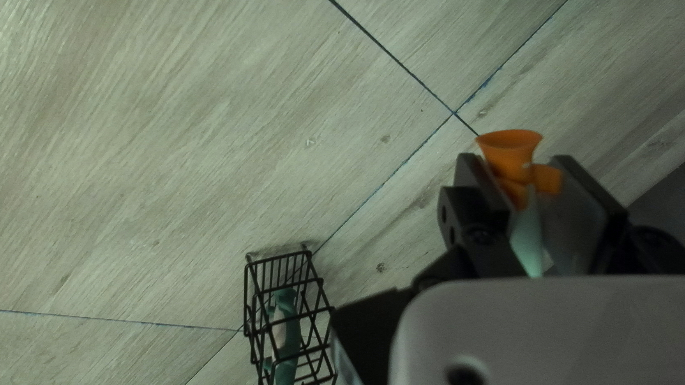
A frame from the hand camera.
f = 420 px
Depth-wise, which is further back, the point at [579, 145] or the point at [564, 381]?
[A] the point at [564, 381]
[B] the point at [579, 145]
B
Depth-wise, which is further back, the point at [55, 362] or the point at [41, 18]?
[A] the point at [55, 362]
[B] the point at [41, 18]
A
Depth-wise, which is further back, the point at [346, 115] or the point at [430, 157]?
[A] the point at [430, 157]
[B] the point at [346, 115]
A
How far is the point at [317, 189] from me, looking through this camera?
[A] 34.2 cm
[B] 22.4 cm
A
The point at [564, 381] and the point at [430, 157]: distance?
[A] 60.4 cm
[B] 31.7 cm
B
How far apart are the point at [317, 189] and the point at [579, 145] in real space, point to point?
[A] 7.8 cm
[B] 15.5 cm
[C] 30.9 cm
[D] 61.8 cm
C
